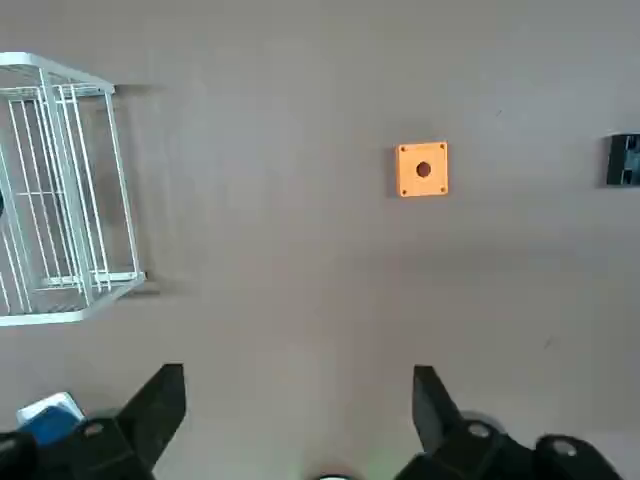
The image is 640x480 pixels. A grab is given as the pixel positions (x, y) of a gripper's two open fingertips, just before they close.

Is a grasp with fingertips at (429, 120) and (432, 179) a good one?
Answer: No

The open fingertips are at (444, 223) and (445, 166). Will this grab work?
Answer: No

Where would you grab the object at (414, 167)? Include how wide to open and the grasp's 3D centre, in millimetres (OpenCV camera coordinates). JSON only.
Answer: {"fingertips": [[415, 198], [418, 140]], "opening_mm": 87, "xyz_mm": [147, -117, 599]}

